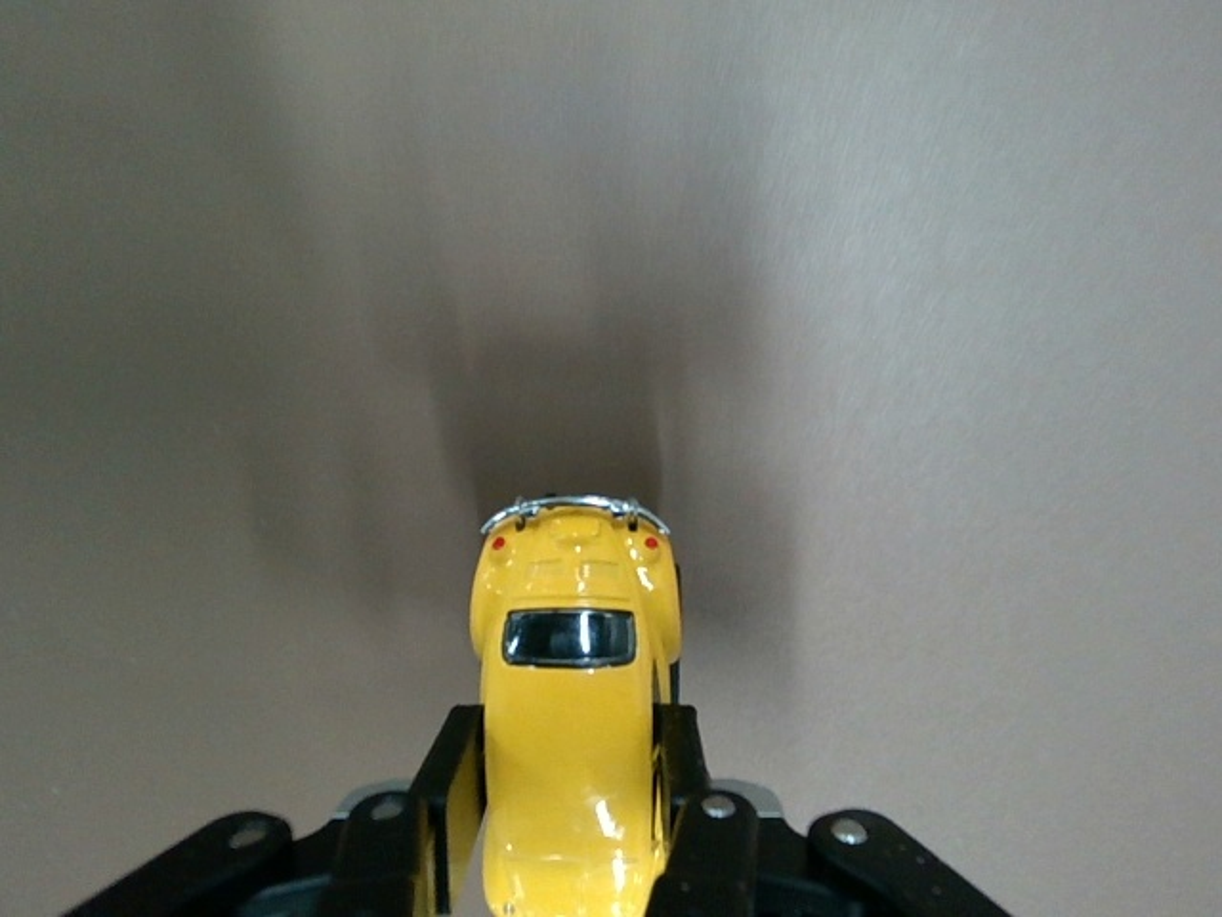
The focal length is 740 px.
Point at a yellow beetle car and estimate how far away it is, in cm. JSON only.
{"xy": [571, 660], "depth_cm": 14.4}
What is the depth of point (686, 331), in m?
0.174
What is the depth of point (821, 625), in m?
0.189
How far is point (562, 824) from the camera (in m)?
0.144
